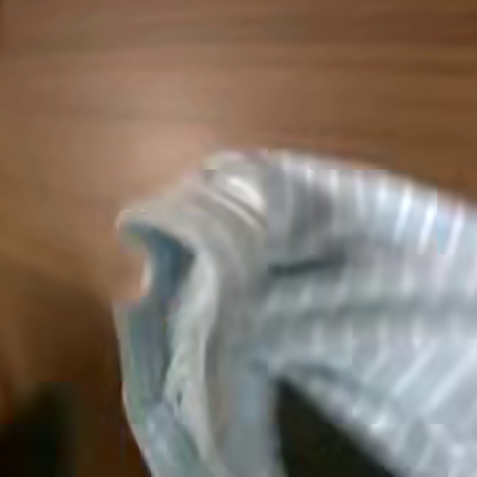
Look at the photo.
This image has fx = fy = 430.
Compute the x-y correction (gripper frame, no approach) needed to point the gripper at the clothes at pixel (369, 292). 77 mm to the right / 22 mm down.
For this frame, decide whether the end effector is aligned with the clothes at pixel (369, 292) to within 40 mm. No.
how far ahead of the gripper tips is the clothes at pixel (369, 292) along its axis 78 mm.
